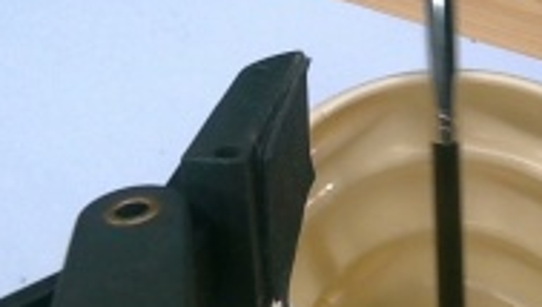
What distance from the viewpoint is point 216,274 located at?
0.08 meters

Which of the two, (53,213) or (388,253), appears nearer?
(388,253)

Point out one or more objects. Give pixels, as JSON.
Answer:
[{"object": "thin black brush", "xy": [445, 176]}]

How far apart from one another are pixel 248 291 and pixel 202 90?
0.26m

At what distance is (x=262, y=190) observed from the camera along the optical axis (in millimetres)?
75

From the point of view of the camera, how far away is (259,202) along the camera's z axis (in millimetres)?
75

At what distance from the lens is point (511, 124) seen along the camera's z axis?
0.506ft

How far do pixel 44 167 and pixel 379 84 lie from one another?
198 mm

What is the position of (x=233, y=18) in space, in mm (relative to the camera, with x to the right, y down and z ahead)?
(-21, -79, 372)

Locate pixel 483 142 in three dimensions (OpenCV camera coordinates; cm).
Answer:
(5.7, -0.3, 16.3)

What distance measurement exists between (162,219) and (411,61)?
26.5 centimetres

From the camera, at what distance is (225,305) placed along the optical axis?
0.08m

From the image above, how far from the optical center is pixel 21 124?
329mm

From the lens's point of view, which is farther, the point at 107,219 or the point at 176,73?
the point at 176,73

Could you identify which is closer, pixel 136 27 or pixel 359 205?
pixel 359 205

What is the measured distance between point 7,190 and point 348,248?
6.94 inches

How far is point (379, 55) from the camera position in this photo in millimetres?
322

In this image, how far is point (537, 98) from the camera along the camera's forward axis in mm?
141
